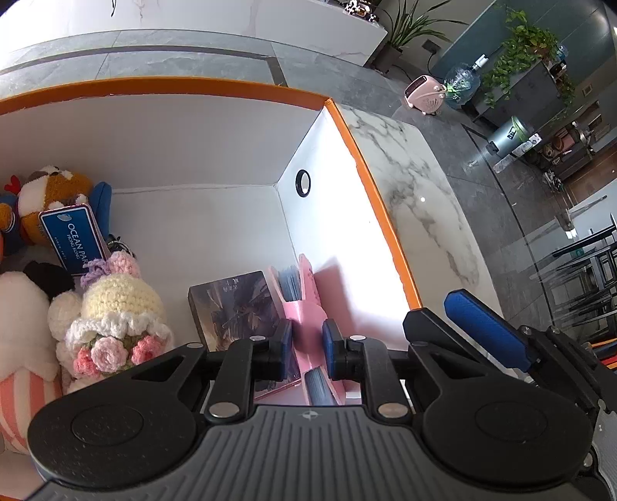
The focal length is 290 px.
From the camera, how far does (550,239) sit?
2.025 m

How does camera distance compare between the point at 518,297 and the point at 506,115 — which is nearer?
the point at 518,297

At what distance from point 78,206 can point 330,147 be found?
0.174 metres

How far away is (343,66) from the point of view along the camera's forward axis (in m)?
1.410

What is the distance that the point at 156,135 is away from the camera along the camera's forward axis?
170mm

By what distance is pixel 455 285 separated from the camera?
356mm

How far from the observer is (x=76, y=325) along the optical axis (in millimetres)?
100

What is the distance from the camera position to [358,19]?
3.887ft

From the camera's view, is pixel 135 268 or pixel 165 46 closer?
pixel 135 268

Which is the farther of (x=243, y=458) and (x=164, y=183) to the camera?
(x=164, y=183)

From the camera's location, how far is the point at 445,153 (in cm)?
147.3

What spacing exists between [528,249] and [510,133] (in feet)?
3.560

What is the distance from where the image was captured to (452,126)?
177.3 centimetres

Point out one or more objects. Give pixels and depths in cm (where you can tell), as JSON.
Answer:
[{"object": "white plush", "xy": [23, 328]}, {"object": "blue Ocean Park tag", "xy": [73, 239], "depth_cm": 13.4}, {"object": "pink card holder", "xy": [307, 308]}, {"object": "orange-rimmed white box", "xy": [370, 193], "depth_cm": 17.2}, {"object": "crocheted flower doll", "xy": [116, 316], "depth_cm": 10.6}, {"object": "dark book", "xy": [235, 305], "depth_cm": 18.8}]

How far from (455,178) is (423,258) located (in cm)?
131.7

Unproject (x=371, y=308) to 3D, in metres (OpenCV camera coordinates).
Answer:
(0.041, 0.034, 0.185)

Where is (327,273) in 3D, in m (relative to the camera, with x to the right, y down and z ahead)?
(0.014, 0.013, 0.225)

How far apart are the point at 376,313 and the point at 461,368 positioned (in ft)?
0.350
